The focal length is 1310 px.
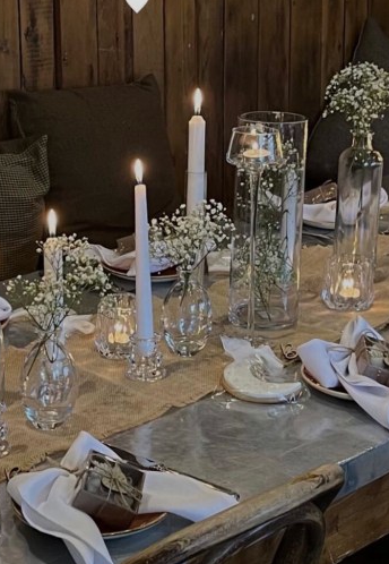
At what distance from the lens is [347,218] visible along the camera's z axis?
2.42 meters

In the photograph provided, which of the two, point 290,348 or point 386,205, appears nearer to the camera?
point 290,348

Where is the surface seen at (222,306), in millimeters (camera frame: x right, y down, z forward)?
(50, 44, 2353)

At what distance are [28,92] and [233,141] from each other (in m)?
1.46

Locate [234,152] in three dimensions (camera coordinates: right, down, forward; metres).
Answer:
(0.07, -0.21, 2.17)

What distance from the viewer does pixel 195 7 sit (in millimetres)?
3925

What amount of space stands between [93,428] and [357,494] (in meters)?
0.39

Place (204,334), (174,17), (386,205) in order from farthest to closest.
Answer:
(174,17)
(386,205)
(204,334)

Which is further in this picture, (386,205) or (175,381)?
(386,205)

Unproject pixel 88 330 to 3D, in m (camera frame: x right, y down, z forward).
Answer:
(-0.18, 0.08, 2.19)

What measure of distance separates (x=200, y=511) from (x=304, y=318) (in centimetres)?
78

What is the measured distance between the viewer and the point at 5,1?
11.4 ft

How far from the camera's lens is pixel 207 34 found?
13.1 ft

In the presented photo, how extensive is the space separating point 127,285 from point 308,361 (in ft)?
1.79

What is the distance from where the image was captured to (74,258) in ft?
6.35

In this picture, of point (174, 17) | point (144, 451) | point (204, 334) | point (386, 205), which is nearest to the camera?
point (144, 451)

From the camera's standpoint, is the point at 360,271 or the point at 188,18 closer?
the point at 360,271

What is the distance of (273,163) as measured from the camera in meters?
2.20

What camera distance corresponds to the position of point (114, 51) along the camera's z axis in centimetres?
376

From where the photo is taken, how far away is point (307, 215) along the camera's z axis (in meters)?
2.83

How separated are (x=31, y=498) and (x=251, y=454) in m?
0.34

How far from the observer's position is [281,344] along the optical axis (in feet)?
7.10

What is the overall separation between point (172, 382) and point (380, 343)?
13.2 inches
